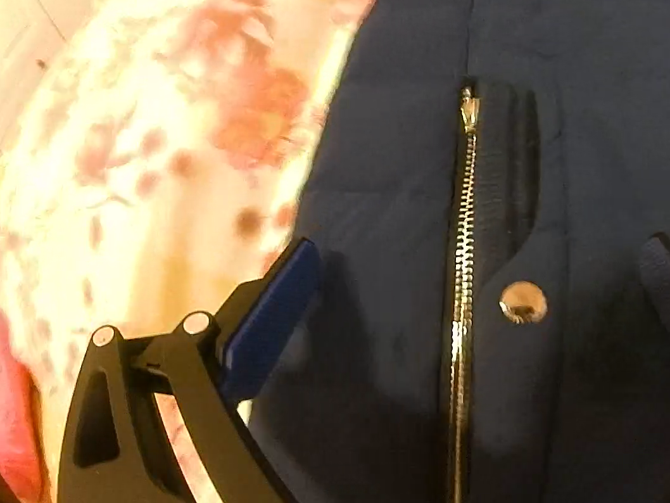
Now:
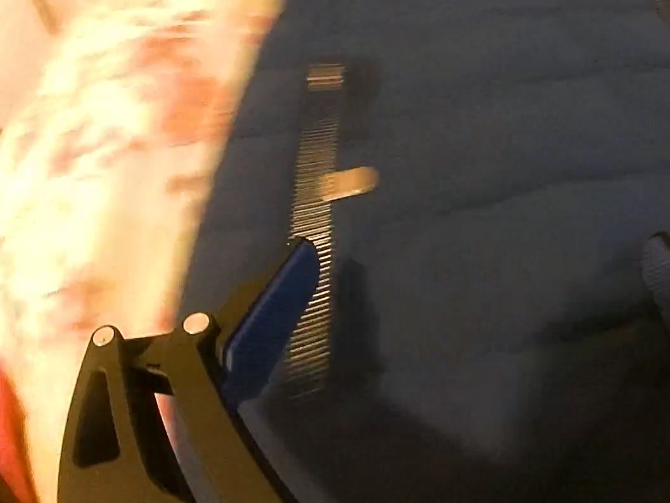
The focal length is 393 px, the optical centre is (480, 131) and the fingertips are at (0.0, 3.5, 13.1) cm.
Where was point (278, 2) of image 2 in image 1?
out of view
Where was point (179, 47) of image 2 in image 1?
[250, 29]
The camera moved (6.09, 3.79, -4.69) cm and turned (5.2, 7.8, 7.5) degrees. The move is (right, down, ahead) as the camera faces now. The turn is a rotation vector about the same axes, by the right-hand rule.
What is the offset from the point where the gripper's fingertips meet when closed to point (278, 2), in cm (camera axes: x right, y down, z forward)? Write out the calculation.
Match in image 1: out of view, so can't triangulate
Estimated depth ≈ 26.6 cm
Right of the camera ≈ -15.7 cm
Down from the camera ≈ -10.1 cm
Offset = (right, down, depth) - fingertips = (-15.7, -10.1, 26.6) - (0.0, 3.5, 13.1) = (-15.7, -13.6, 13.5) cm
Between the fingers? no
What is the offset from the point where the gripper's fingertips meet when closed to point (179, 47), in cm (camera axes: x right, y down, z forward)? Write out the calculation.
Match in image 1: (250, 29)
Lens distortion: too large to triangulate
Estimated depth ≈ 22.5 cm
Right of the camera ≈ -22.5 cm
Down from the camera ≈ -6.3 cm
Offset = (right, down, depth) - fingertips = (-22.5, -6.3, 22.5) - (0.0, 3.5, 13.1) = (-22.5, -9.8, 9.4) cm
Between the fingers? no
